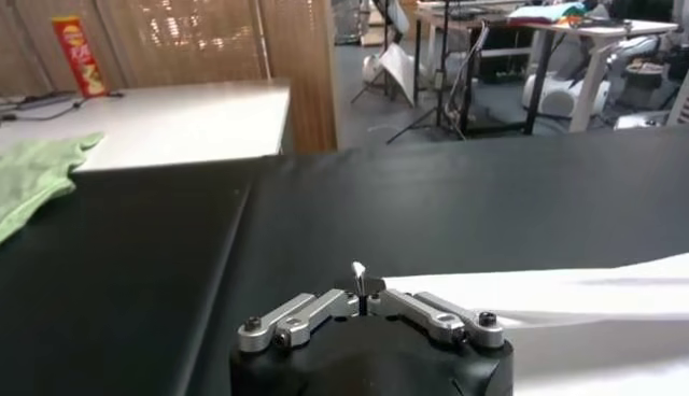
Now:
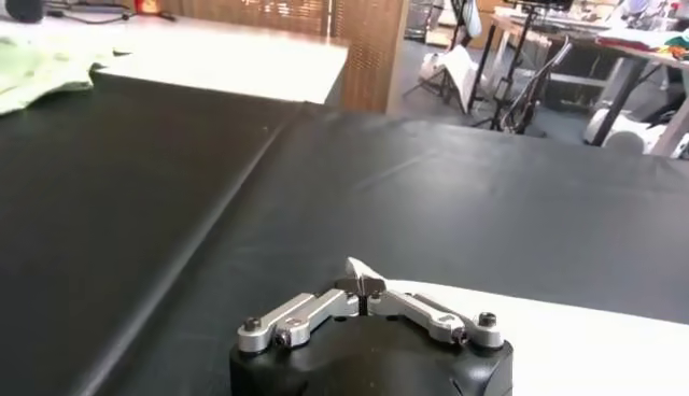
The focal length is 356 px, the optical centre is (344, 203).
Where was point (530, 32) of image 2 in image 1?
[450, 23]
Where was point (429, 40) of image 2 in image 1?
[364, 42]
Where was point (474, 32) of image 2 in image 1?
[403, 29]
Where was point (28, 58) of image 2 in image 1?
[5, 175]
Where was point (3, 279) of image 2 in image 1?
[75, 372]
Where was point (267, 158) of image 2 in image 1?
[245, 219]
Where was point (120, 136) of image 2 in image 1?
[117, 230]
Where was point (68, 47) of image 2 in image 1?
[38, 154]
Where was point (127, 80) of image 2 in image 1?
[102, 173]
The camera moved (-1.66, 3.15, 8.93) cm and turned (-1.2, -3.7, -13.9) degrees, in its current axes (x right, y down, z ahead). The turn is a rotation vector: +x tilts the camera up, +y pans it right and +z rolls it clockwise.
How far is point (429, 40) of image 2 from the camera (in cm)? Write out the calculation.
In image 1: (364, 42)
Lens distortion: small
With the camera's turn undone = (364, 42) rotated by (1.2, 3.7, 13.9) degrees = (427, 44)
Disparity in y = 44 - 40 = 4 px, too small to triangulate
Estimated depth ≈ 528.4 cm
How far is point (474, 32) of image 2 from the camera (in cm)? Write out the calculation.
In image 1: (403, 29)
Lens distortion: small
With the camera's turn undone = (403, 29) rotated by (1.2, 3.7, 13.9) degrees = (470, 39)
Disparity in y = 39 - 32 = 7 px, too small to triangulate
Estimated depth ≈ 334.8 cm
